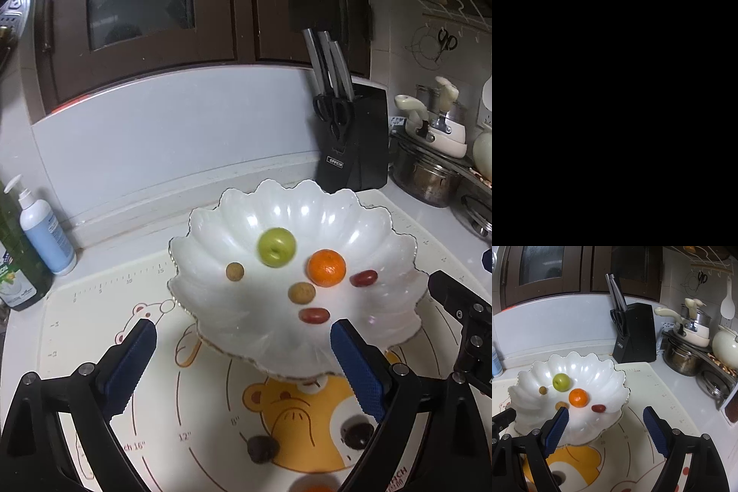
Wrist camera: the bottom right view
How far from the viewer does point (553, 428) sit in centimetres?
7.1

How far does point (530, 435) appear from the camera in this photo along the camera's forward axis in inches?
2.23

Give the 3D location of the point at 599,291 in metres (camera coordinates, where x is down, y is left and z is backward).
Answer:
(-0.326, 0.057, -0.411)

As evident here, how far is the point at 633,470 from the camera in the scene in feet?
0.497

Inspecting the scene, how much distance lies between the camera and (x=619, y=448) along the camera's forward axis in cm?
19.1

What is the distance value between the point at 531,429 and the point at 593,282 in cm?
52.8

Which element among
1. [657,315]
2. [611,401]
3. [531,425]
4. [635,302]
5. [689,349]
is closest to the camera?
[531,425]

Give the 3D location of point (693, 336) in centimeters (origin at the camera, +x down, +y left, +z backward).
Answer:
(-12.6, -29.7, -35.6)

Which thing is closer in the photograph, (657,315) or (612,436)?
(612,436)

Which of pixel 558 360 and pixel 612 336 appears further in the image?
pixel 612 336

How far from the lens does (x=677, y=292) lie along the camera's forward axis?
1.433ft

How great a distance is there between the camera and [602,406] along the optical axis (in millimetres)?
247

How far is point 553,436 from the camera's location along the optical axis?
0.218 feet

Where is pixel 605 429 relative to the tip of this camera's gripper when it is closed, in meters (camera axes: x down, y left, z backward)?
(0.050, 0.005, -0.038)

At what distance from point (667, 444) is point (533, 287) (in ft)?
1.875

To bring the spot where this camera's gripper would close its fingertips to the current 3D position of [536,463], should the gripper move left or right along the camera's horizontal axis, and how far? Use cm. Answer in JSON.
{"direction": "left", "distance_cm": 3.3}

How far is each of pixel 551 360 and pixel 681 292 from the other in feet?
2.190

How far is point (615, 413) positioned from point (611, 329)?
0.360 m

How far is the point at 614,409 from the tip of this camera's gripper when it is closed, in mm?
113

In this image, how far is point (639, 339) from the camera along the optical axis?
1.283 feet

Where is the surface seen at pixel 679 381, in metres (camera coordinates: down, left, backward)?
(0.043, -0.249, -0.399)

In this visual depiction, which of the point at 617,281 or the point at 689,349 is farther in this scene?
the point at 689,349

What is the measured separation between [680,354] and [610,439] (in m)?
0.385

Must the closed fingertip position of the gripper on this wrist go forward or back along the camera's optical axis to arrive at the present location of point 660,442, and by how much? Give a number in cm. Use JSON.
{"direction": "back", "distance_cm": 5.7}

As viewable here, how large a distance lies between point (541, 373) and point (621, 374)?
0.757 ft

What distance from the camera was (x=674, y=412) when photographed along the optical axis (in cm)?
27.2

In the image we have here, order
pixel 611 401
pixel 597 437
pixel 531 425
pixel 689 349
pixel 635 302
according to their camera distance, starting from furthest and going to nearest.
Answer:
pixel 635 302, pixel 689 349, pixel 611 401, pixel 531 425, pixel 597 437
